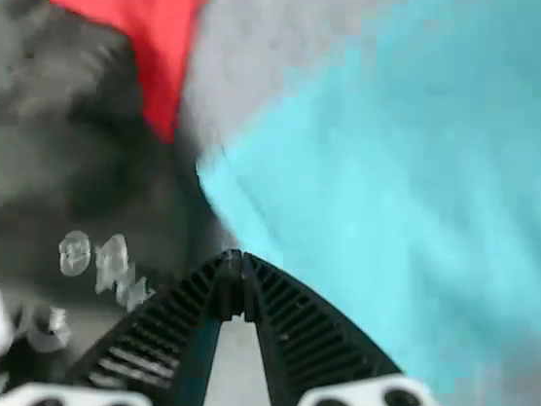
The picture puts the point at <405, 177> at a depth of 21 cm.
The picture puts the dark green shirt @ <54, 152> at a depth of 18 cm.
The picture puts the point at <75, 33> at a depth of 22 cm.
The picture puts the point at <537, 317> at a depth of 20 cm.
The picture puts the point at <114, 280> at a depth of 19 cm.
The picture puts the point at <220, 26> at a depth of 24 cm.
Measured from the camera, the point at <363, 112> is 22 cm away.
